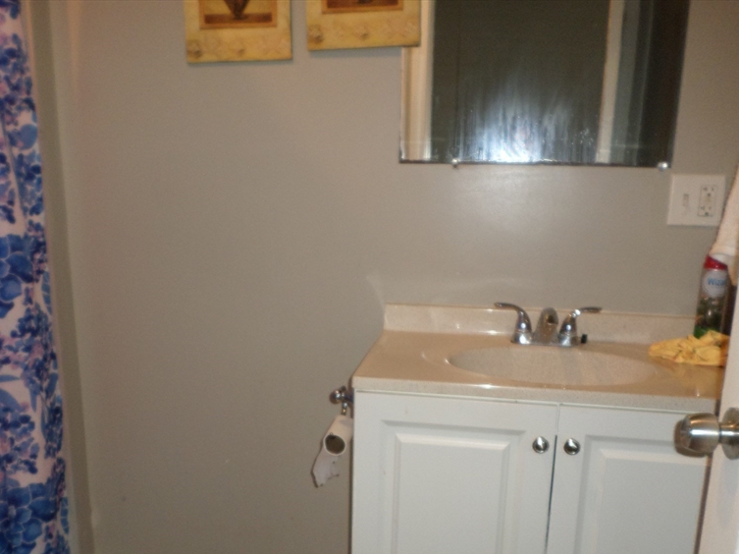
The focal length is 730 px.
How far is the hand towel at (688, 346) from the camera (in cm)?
159.5
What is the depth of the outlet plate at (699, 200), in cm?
168.2
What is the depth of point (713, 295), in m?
1.613
